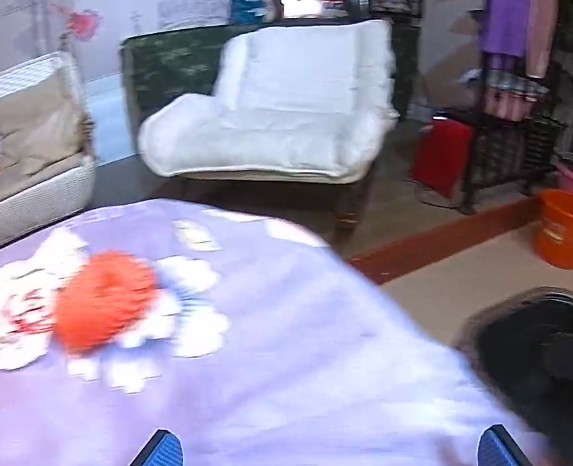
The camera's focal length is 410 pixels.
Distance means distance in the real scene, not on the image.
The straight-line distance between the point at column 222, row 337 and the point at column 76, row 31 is 243 cm.
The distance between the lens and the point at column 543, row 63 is 130 cm.
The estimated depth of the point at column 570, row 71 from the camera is 166 cm.
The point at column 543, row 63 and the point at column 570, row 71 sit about 62 cm from each other.
